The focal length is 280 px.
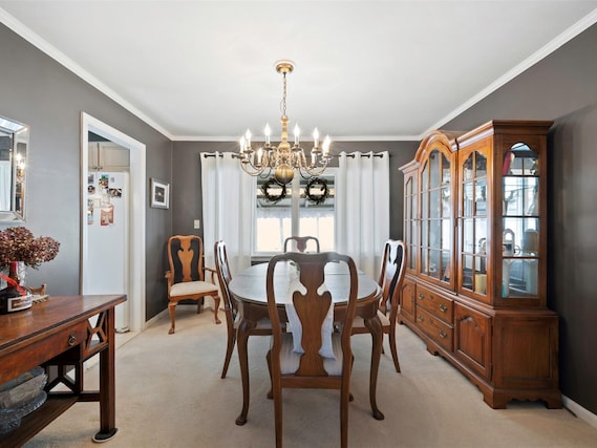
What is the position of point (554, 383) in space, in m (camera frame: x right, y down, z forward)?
(1.70, 1.06, 1.92)

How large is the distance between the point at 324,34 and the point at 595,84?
1.66m

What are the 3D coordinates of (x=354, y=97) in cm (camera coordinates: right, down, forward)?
(54, -124, 278)

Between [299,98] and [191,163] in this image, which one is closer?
[299,98]

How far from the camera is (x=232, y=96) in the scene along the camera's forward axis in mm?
2738

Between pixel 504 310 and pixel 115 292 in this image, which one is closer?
pixel 504 310

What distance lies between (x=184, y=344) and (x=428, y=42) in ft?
10.9

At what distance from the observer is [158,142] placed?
3.71 metres

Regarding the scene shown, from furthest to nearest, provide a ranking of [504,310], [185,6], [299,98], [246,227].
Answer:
[246,227]
[299,98]
[504,310]
[185,6]

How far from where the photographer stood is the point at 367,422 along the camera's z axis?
5.74 feet

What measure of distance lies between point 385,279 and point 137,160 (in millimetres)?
2987

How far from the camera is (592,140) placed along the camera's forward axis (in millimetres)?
1752

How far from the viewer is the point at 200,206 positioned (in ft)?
13.5

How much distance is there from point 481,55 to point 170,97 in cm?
269

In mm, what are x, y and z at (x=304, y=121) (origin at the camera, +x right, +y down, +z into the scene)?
(71, -1245, 3443)

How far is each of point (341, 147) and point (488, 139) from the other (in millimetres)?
2319

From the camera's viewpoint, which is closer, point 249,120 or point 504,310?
point 504,310

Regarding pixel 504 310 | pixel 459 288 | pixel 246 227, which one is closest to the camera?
pixel 504 310

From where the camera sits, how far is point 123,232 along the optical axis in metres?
3.17

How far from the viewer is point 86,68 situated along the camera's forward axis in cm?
227

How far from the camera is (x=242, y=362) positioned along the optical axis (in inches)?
68.2

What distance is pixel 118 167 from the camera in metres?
3.39

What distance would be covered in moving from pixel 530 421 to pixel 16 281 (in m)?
3.04
